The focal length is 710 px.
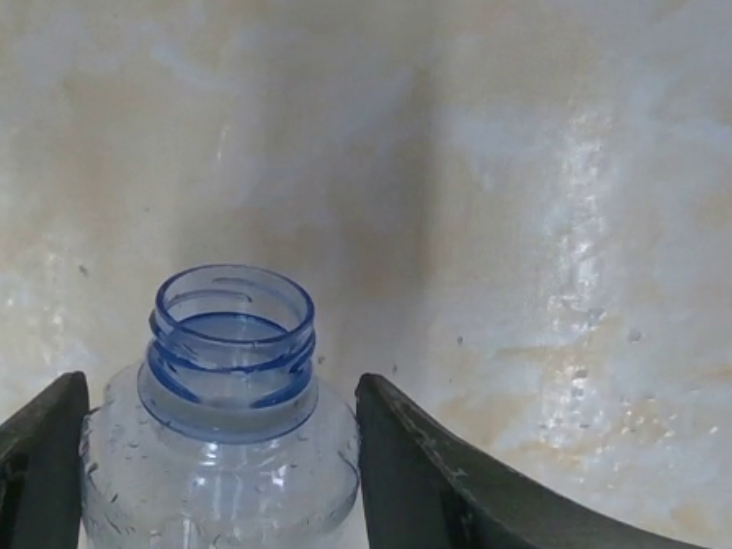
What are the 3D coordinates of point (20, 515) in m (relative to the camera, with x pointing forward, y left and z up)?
(0.085, 0.045, -0.031)

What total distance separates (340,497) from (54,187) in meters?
0.111

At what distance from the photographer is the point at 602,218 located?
0.570ft

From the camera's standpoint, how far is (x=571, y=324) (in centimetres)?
18.2

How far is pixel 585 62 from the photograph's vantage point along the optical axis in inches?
6.46

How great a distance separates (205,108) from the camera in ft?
0.560

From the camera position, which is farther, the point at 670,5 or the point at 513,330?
the point at 513,330

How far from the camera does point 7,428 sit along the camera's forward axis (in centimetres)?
10.0

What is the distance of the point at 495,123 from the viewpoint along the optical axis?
0.169 meters

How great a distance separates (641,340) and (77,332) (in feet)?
0.482

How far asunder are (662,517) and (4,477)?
0.557 feet

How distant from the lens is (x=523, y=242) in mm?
176

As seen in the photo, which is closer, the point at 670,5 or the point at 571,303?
the point at 670,5

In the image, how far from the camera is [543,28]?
6.39 inches

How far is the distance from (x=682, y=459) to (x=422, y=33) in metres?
0.123

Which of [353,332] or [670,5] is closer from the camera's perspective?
[670,5]

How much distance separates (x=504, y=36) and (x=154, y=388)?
0.351ft

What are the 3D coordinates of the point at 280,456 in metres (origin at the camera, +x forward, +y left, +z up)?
(0.132, 0.016, -0.034)

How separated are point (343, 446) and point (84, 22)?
0.389 feet

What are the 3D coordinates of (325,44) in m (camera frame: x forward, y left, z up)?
(0.165, 0.010, 0.053)

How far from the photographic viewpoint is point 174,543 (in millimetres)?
119
